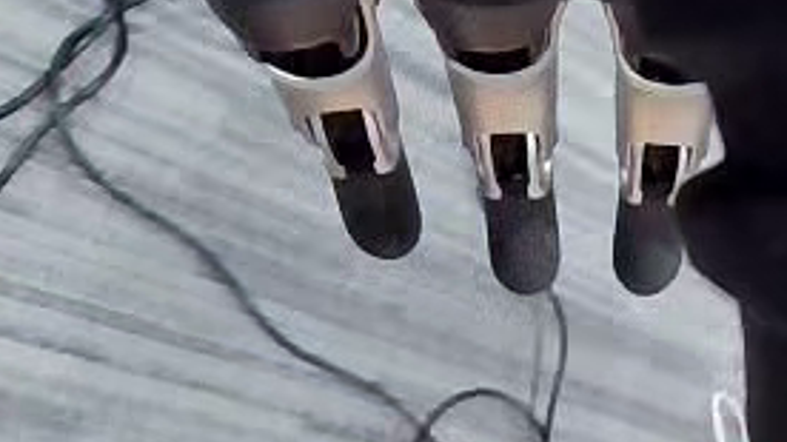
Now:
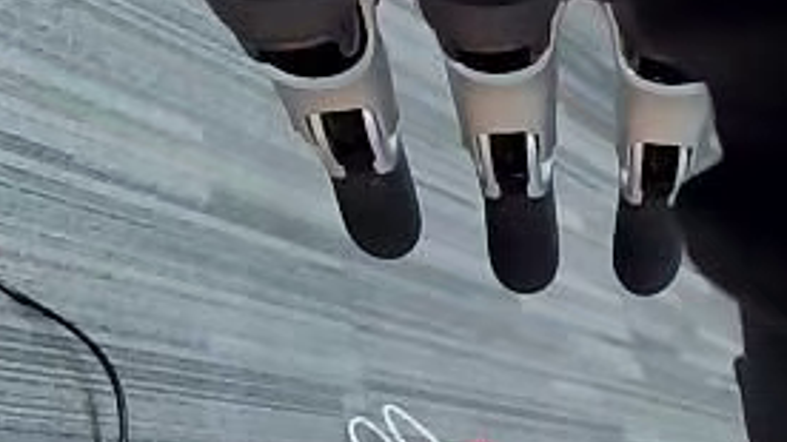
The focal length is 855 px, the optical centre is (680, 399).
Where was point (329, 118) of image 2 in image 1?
on the gripper
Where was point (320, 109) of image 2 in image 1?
on the gripper
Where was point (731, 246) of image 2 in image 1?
on the gripper
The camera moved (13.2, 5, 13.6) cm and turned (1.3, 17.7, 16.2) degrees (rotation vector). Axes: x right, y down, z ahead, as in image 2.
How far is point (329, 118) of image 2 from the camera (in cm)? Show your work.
Same point in image 1: it moves with the camera, so can't triangulate
Depth by eye ≈ 14.5 cm
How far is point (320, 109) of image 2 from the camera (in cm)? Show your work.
Same point in image 1: it moves with the camera, so can't triangulate
Depth by eye ≈ 14.2 cm
